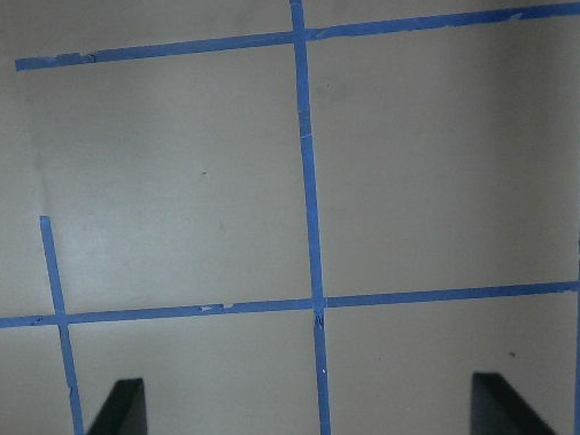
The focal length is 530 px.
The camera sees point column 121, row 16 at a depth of 44.1 centimetres.
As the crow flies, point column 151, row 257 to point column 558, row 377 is 39.3 centimetres.
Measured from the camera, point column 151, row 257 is 49.0 centimetres away.
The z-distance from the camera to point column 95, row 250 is 48.9 centimetres.
